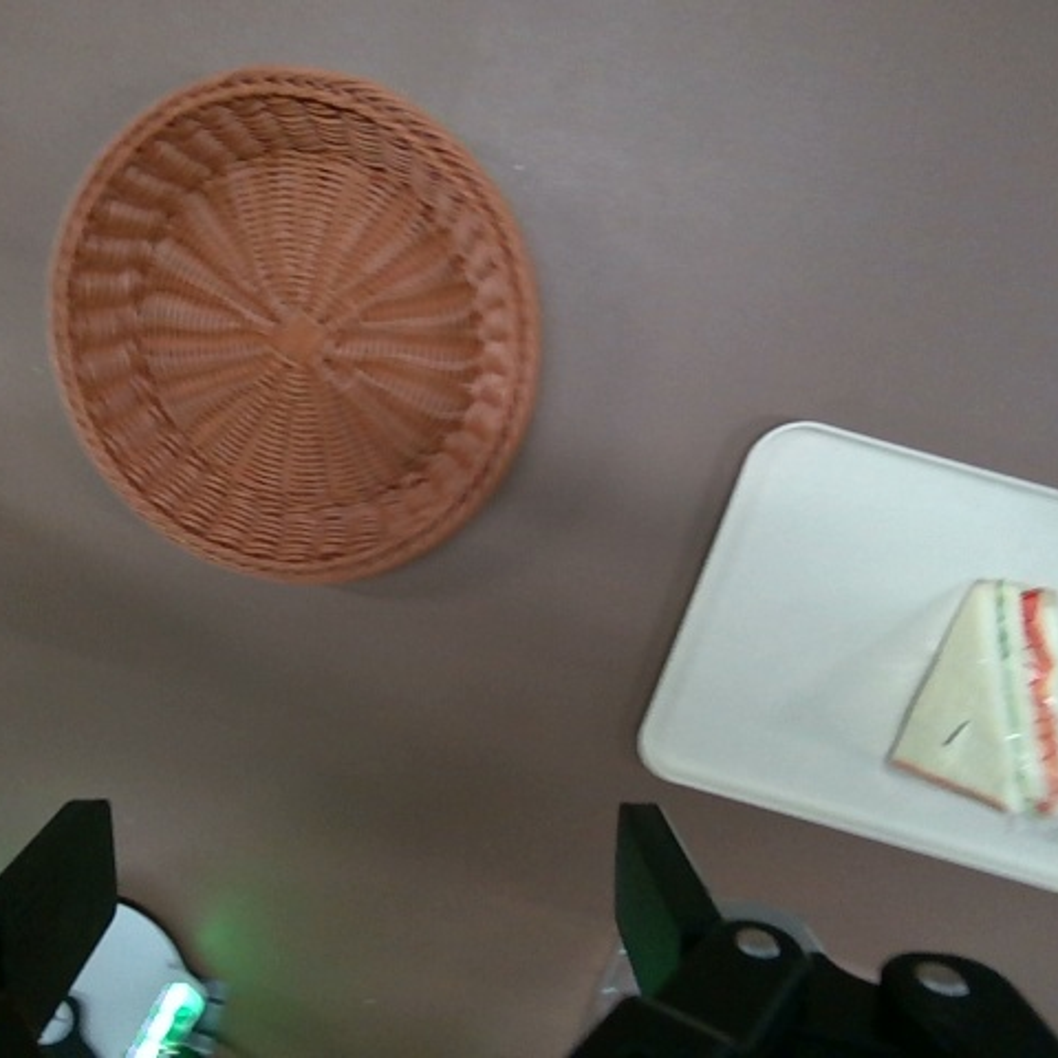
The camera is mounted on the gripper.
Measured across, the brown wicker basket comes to 0.289m.
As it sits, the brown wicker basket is 0.059m tall.
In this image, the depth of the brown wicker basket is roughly 0.536m.
